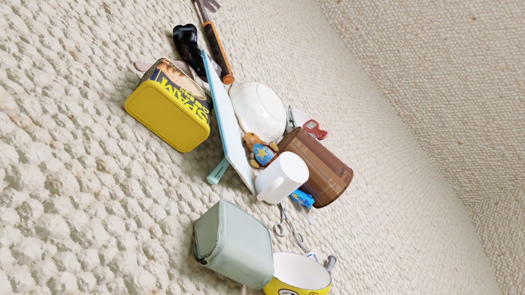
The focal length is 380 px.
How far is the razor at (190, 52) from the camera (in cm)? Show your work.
Opposite edges: (189, 23), (200, 77)
True span across the line of sight ~ 11.9 cm
Span in the image = sqrt((200 - 189)**2 + (77 - 23)**2) = 55 px
Distance from the camera = focal length * true span / span in the image = 380 * 11.9 / 55 = 82.2 cm
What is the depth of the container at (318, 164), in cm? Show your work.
Opposite edges: (283, 137), (340, 195)
True span across the line of sight ~ 19.7 cm
Span in the image = sqrt((340 - 283)**2 + (195 - 137)**2) = 81 px
Distance from the camera = focal length * true span / span in the image = 380 * 19.7 / 81 = 92.4 cm
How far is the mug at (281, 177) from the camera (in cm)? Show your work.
Opposite edges: (256, 197), (302, 159)
True span across the line of sight ~ 12.1 cm
Span in the image = sqrt((302 - 256)**2 + (197 - 159)**2) = 60 px
Distance from the camera = focal length * true span / span in the image = 380 * 12.1 / 60 = 76.6 cm
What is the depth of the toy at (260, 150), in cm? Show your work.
Opposite edges: (254, 133), (255, 168)
True span across the line of sight ~ 7.8 cm
Span in the image = sqrt((255 - 254)**2 + (168 - 133)**2) = 35 px
Distance from the camera = focal length * true span / span in the image = 380 * 7.8 / 35 = 84.7 cm
